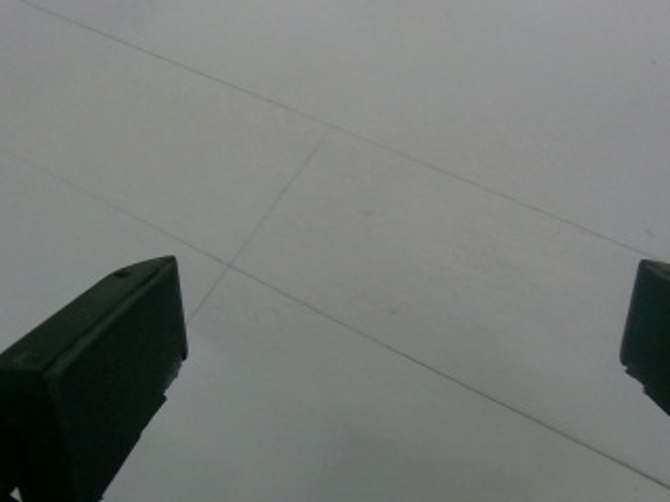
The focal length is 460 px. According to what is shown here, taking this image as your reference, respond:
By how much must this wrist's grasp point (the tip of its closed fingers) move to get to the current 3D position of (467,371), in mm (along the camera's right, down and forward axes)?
(38, 42, 68)

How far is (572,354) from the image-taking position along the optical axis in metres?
0.181

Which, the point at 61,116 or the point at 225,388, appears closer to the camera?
the point at 225,388

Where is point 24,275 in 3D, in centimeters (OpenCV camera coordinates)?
(-13.5, 1.0, 20.4)

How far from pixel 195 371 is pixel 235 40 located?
0.639ft

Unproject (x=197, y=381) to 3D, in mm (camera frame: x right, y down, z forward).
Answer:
(-53, 51, 181)

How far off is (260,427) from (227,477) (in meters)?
0.020

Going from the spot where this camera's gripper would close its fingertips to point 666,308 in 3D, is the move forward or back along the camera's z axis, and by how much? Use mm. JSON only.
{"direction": "back", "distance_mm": 34}

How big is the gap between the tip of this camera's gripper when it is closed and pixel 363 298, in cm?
8.5

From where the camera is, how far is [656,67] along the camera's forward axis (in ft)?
0.842

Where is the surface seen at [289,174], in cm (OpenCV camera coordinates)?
(-2.2, -3.8, 22.6)

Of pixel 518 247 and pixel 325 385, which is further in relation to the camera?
pixel 518 247

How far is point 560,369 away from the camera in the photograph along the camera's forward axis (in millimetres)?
178

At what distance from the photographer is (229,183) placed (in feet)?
0.738

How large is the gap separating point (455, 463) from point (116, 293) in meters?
0.138

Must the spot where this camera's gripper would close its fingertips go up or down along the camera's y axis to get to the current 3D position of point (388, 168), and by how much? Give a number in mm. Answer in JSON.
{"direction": "up", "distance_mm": 48}

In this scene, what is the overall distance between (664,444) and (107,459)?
189mm

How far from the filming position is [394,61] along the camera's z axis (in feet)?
0.859

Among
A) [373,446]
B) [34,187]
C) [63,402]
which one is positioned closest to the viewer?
[63,402]

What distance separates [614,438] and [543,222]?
9.6 centimetres

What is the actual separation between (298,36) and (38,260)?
0.604ft

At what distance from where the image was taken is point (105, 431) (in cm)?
7.0

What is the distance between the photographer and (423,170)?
0.226m

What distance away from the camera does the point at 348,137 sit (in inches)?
9.32

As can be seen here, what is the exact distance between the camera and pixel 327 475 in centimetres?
16.4

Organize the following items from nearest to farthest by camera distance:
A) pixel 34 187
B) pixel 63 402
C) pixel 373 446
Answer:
pixel 63 402, pixel 373 446, pixel 34 187

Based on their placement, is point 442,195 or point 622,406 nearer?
point 622,406
